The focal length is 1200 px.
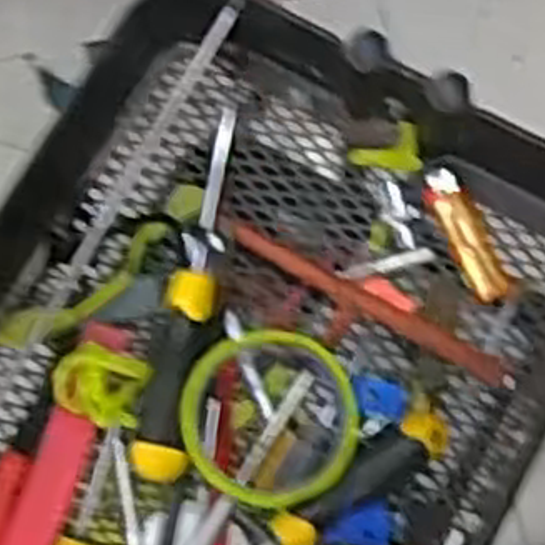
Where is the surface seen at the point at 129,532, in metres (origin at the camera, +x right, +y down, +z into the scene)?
(-0.077, 0.139, 0.657)

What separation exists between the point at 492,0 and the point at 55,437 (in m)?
0.970

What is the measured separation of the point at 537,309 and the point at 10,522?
1.032 ft

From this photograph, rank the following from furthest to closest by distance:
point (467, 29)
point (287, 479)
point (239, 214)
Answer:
point (467, 29), point (239, 214), point (287, 479)

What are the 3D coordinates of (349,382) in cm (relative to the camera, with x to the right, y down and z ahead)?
(4.2, 5.9, 65.3)

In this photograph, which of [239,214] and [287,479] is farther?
[239,214]

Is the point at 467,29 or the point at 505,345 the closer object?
the point at 505,345

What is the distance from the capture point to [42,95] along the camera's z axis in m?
1.458

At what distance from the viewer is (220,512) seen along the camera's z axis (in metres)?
0.662

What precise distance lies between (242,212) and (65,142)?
112 millimetres

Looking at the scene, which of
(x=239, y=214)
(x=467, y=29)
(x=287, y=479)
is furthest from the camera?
(x=467, y=29)

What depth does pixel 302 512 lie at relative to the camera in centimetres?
63.2

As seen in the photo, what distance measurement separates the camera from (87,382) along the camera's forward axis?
657mm

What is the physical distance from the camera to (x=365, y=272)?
690 millimetres

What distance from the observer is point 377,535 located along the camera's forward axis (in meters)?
0.655

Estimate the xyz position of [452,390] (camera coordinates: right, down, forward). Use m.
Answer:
(0.101, 0.066, 0.677)

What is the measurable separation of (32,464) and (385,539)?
0.639 feet

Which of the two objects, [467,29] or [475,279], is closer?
[475,279]

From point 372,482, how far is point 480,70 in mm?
898

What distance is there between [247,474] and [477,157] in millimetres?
225

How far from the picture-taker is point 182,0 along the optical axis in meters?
0.649

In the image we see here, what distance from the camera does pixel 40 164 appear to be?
0.676 metres

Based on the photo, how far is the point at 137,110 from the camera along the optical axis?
28.43 inches
